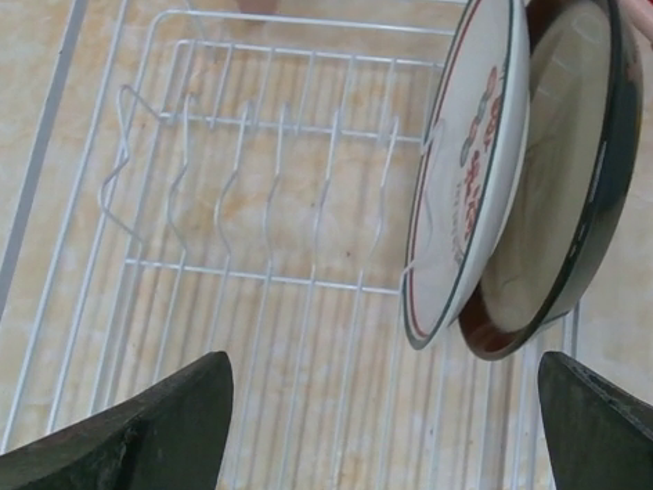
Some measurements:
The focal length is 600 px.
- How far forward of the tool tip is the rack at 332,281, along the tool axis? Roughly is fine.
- I'd say 19 centimetres.
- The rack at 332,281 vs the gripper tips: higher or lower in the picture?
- The rack at 332,281 is higher in the picture.
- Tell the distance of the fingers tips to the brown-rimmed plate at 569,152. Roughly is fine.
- It measures 17 centimetres.
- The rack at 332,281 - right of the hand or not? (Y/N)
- N.
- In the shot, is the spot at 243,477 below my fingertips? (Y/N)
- Y.
